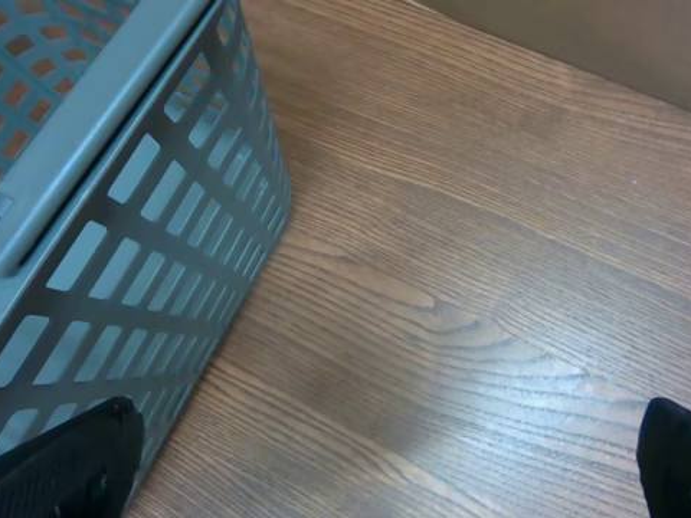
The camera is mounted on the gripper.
How much distance separates the camera from the spot at (150, 28)? 5.6 in
Need the farther of the spot at (353, 396) and the spot at (19, 183) from the camera. the spot at (353, 396)
What's the distance between the spot at (353, 396) and the spot at (405, 472)? 2.7 in
Report the depth value at the spot at (495, 174). 15.9 in
Could you work out the distance between the spot at (19, 183) and the spot at (565, 189)? 15.1 in
what is distance between the spot at (495, 174) and the spot at (150, 28) 12.7 in
